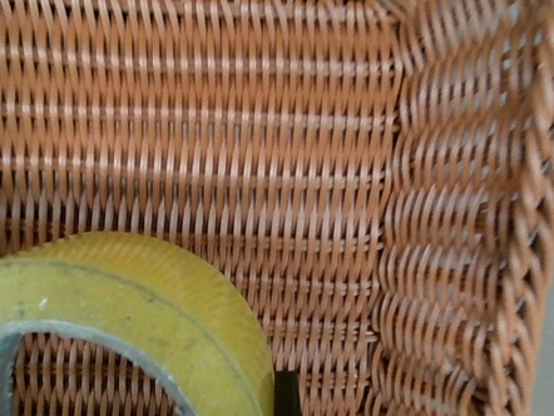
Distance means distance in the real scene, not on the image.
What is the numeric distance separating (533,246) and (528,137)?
32mm

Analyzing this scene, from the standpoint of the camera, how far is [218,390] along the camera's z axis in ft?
0.358

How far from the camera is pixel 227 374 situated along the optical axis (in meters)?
0.110

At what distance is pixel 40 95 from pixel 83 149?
1.03 inches

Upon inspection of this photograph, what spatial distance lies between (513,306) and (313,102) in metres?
0.106

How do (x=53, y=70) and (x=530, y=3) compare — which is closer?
(x=530, y=3)

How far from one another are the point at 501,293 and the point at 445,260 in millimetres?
27

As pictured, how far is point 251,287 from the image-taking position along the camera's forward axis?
20.6cm

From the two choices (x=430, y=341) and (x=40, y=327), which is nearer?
(x=40, y=327)

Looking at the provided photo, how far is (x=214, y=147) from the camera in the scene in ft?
0.654

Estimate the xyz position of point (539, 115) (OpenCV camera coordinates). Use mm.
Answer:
(74, -26, 136)

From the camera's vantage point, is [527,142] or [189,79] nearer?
[527,142]

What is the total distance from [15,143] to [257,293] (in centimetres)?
11.7

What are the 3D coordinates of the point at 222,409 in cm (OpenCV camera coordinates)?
(-1.3, 4.6, 11.0)

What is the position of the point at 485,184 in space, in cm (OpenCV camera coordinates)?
(6.7, -0.7, 15.5)

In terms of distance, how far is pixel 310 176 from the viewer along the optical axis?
201mm

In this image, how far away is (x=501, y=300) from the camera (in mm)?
146

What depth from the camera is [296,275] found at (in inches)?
8.16

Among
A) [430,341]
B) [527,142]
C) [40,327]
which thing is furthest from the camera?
[430,341]

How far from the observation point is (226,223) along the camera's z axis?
0.202m

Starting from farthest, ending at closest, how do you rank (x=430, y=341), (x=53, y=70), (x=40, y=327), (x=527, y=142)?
(x=53, y=70) → (x=430, y=341) → (x=527, y=142) → (x=40, y=327)

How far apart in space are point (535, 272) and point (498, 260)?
0.038 feet

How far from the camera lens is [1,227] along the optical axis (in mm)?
201
